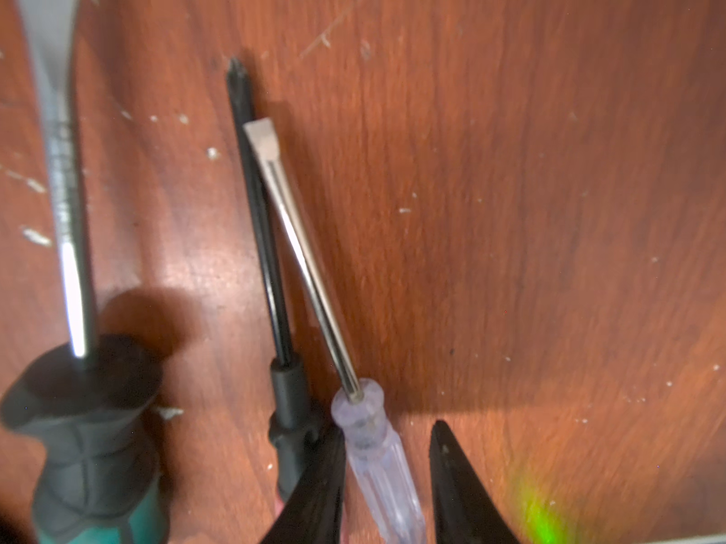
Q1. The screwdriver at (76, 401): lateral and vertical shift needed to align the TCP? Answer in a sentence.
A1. The lateral and vertical move bringing the gripper in line with the screwdriver at (76, 401) is 6.4 cm to the left and 3.5 cm up.

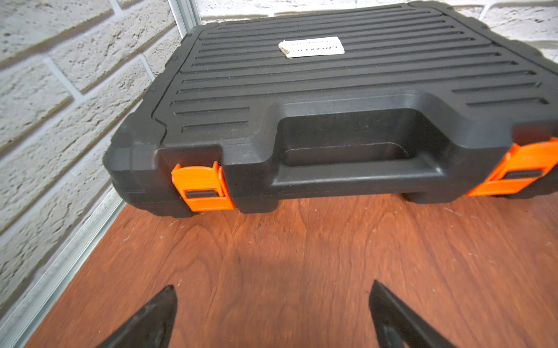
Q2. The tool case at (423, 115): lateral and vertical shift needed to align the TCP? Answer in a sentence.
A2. The lateral and vertical move bringing the gripper in line with the tool case is 11.0 cm to the right and 6.3 cm up.

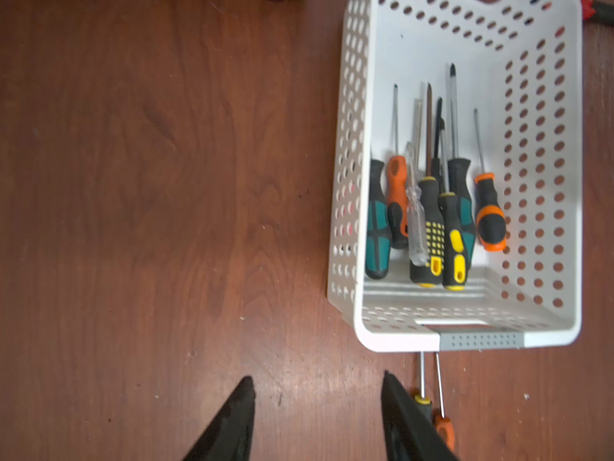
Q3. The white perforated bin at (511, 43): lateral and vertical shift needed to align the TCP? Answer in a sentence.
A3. The lateral and vertical move bringing the gripper in line with the white perforated bin is 21.1 cm to the right and 13.8 cm up.

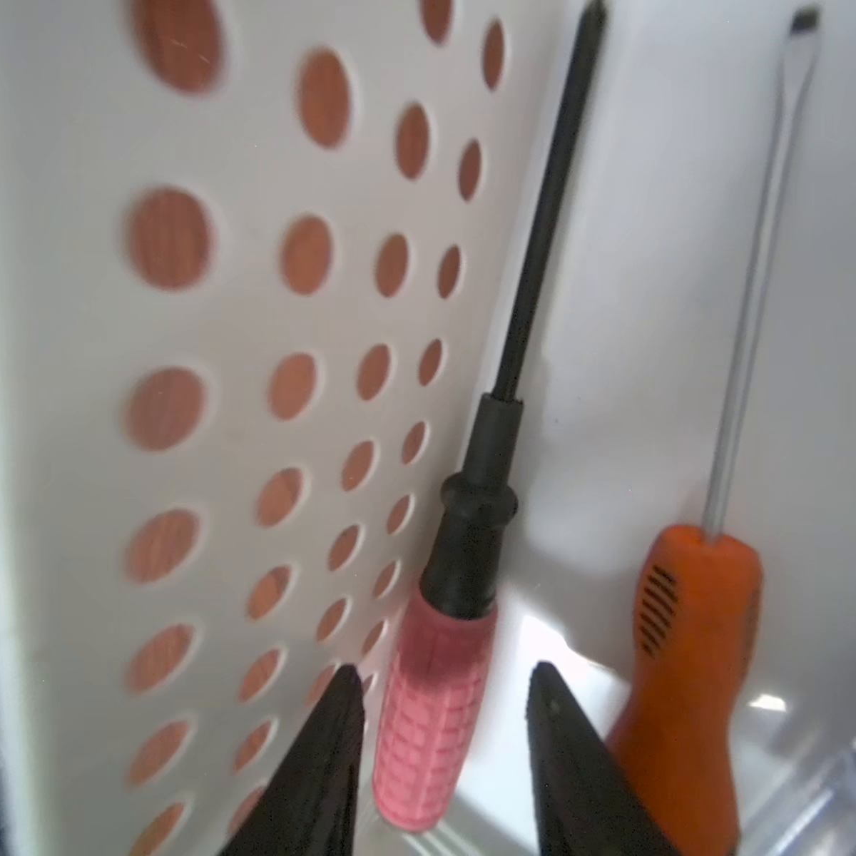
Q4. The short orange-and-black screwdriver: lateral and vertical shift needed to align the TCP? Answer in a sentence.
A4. The lateral and vertical move bringing the gripper in line with the short orange-and-black screwdriver is 4.0 cm to the right and 3.0 cm up.

